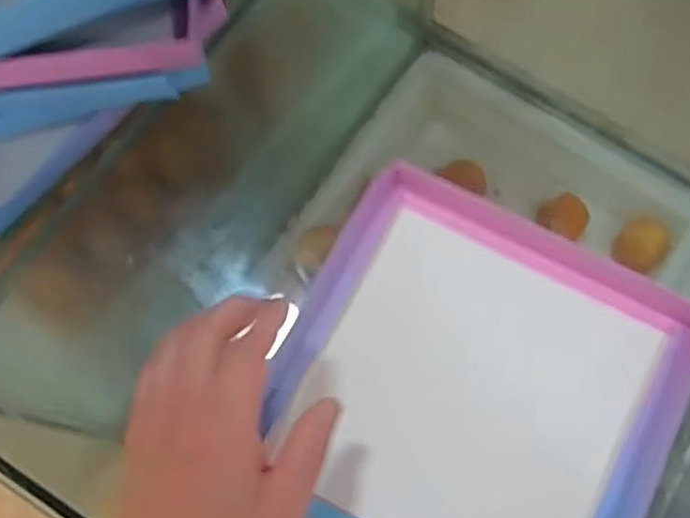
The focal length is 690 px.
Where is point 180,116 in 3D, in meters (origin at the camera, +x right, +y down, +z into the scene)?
(-0.184, -0.160, 0.837)

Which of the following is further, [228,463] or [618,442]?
[618,442]

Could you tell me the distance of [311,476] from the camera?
0.340 m

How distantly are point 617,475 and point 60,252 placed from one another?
57.8 cm

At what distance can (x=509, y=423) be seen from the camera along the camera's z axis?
0.413 m

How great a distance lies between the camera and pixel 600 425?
404mm

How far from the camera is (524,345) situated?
42.0 centimetres

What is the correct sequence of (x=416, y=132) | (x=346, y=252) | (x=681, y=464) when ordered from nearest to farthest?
(x=346, y=252) < (x=681, y=464) < (x=416, y=132)

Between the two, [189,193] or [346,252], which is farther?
[189,193]

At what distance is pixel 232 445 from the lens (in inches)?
12.56

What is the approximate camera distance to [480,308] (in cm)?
42.7

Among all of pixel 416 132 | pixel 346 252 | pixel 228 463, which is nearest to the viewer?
pixel 228 463

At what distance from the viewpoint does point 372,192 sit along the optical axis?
46.4 cm

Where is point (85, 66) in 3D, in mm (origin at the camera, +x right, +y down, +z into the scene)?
(-145, -108, 424)

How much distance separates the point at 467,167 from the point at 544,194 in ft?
0.370

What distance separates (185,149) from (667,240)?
1.821 ft

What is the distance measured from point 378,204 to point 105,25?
187 millimetres

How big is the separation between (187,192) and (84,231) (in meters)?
0.119

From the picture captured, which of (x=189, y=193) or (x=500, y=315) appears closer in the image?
(x=500, y=315)

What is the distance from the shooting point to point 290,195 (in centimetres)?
84.6

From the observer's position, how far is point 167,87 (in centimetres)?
44.4

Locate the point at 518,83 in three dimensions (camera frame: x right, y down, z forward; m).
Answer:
(0.225, -0.222, 0.891)

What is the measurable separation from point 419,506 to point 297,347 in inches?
4.81
